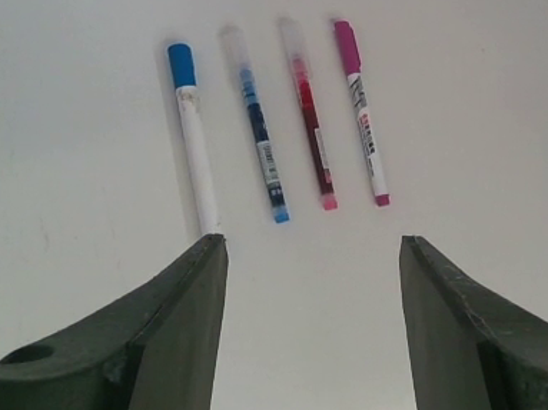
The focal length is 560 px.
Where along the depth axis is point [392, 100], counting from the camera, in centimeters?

41.3 centimeters

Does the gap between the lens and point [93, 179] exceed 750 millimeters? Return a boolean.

False

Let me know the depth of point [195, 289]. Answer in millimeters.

113 millimeters

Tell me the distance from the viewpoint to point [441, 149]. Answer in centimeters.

41.3 centimeters

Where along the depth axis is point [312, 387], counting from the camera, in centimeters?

37.4 centimeters

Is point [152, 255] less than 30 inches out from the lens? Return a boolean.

True

